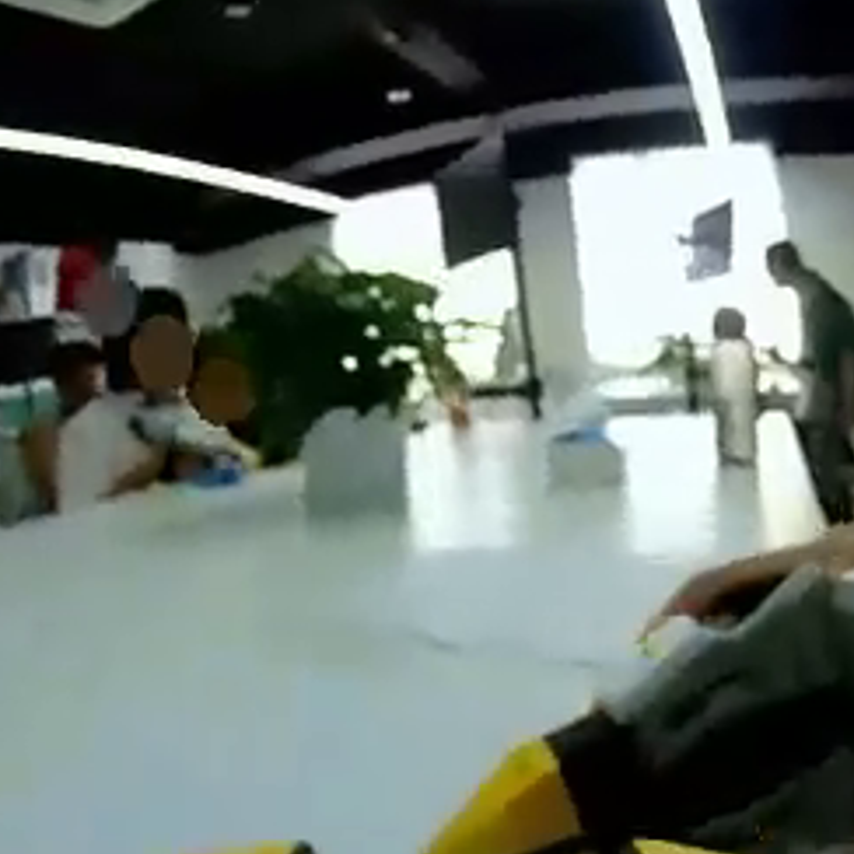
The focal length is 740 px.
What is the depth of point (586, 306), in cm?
566.7
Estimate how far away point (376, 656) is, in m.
0.439
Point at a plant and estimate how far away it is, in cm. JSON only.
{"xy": [334, 334], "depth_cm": 84.5}
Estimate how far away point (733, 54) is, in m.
3.857
